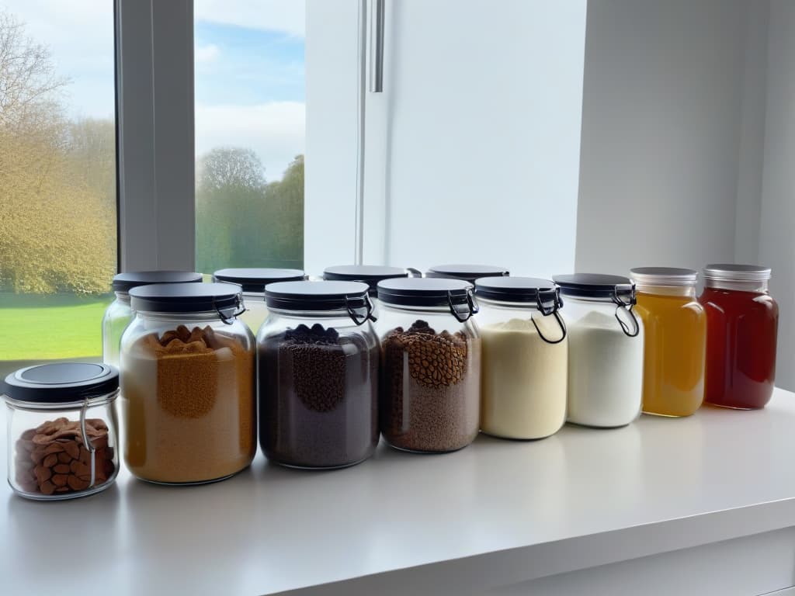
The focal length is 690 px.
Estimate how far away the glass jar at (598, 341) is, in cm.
100.7
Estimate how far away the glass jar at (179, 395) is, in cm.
76.3
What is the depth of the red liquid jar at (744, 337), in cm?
113.8
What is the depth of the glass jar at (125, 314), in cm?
97.4
